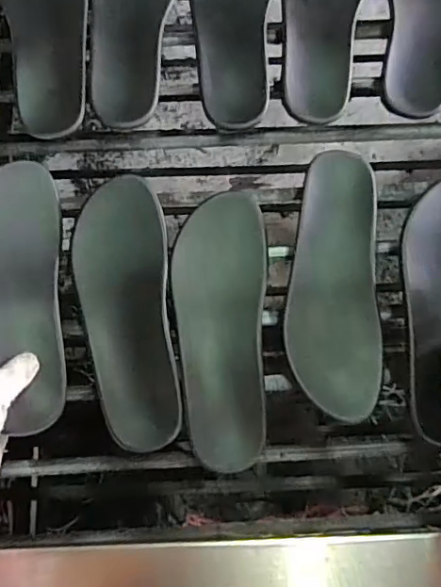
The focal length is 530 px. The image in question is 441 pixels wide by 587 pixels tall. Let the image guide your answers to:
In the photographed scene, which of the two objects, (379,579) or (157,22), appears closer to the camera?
(157,22)

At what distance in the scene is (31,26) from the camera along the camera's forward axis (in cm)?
56.1

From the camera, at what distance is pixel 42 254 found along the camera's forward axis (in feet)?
1.71

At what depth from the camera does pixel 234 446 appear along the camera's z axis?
1.656 ft

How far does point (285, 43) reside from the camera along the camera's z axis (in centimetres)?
56.6

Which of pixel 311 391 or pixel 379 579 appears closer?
pixel 311 391

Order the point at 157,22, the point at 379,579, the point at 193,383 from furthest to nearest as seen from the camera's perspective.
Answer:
the point at 379,579
the point at 157,22
the point at 193,383

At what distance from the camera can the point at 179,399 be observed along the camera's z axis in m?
0.51

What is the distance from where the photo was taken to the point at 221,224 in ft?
1.76

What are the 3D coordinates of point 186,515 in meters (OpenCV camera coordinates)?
(-0.074, 0.466, 1.194)

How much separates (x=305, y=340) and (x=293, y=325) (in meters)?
0.02

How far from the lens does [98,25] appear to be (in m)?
0.56

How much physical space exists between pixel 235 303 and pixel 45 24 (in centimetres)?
37.8

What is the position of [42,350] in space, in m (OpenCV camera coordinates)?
(-0.163, 0.051, 0.495)

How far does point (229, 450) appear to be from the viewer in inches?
19.82

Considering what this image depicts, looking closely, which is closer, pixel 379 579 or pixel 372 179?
pixel 372 179

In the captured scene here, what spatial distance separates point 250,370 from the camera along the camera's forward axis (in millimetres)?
517

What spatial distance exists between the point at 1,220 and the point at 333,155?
0.33 metres

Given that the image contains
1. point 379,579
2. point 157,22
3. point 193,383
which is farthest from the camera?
point 379,579

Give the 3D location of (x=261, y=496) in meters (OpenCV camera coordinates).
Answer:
(0.086, 0.424, 1.193)

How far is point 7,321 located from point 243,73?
0.35 metres

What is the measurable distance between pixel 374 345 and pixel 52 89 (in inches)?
16.70

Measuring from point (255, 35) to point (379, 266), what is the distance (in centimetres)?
28.6
